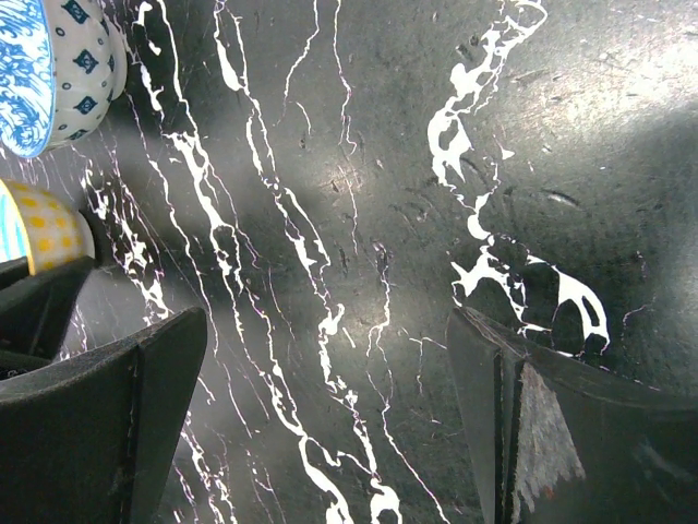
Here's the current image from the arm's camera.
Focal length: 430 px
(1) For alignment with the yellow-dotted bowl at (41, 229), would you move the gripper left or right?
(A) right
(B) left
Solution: B
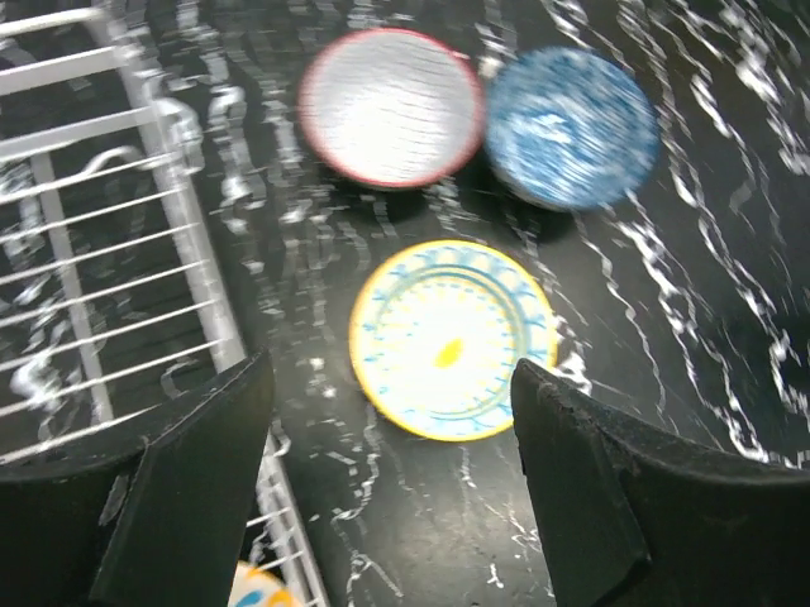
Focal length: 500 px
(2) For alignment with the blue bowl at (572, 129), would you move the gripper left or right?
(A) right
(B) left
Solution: A
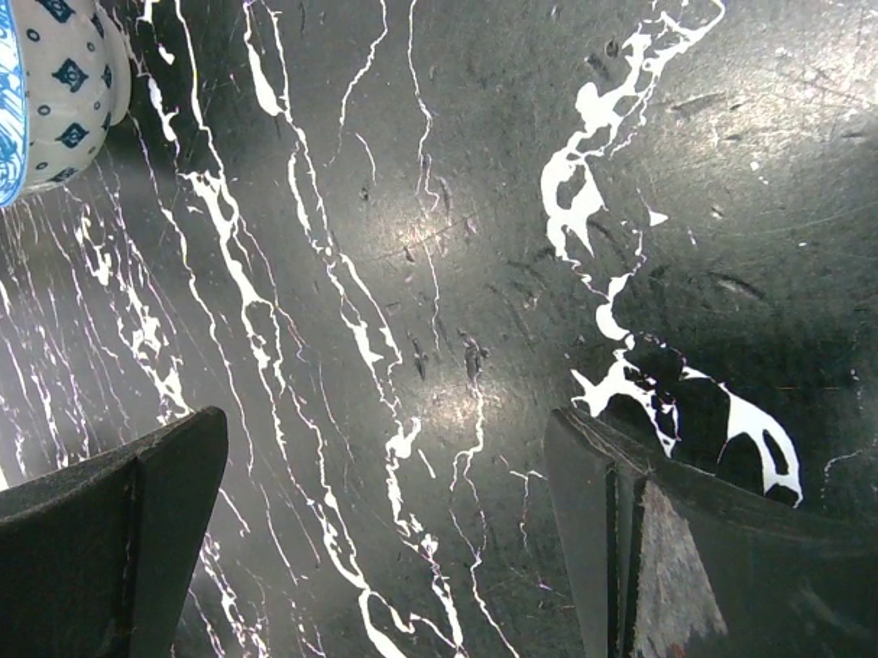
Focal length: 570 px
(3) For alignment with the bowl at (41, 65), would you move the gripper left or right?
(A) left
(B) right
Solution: A
